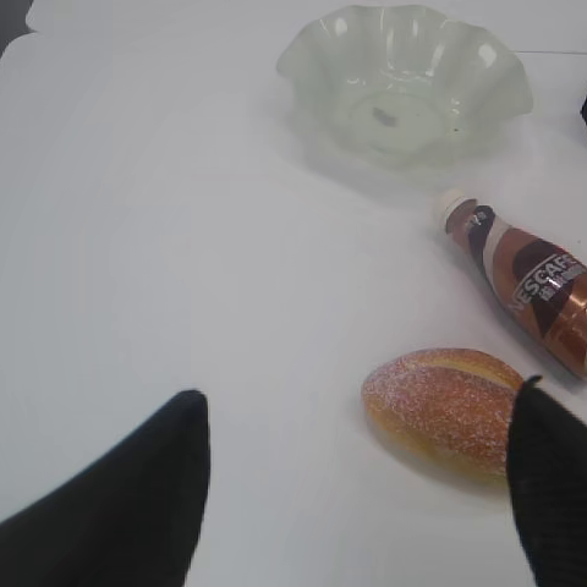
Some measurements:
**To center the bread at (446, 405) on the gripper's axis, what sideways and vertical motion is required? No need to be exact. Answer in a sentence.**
Go 49 millimetres right and 105 millimetres down.

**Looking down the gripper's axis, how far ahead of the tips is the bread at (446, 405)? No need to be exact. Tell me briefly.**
Still 169 millimetres.

